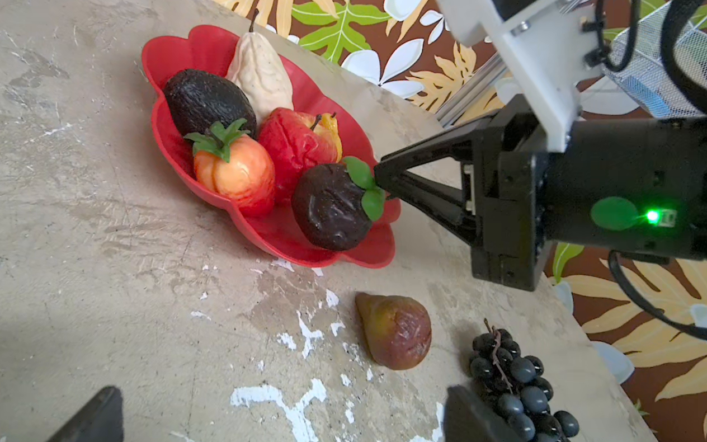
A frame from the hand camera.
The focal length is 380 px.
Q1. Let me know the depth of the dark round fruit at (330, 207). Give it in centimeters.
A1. Approximately 25.3cm.

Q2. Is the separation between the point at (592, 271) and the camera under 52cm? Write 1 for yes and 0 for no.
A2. 0

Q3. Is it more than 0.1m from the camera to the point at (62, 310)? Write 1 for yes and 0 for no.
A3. 1

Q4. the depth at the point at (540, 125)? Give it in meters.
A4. Approximately 0.193m.

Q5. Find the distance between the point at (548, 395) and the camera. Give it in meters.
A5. Approximately 0.356m.

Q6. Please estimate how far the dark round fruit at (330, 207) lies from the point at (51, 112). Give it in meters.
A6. Approximately 0.200m.

